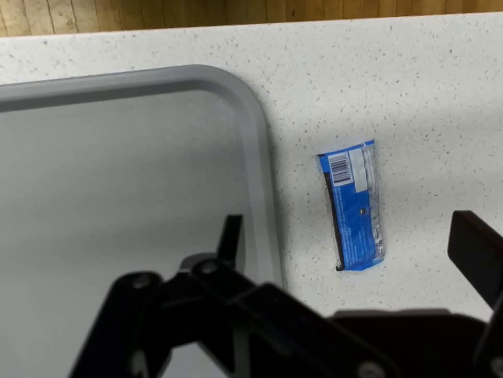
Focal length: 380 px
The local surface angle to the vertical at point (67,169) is 90 deg.
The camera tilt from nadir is 20 deg.
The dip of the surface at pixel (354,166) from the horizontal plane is 9 deg.
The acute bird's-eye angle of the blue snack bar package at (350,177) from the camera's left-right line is 78 deg.
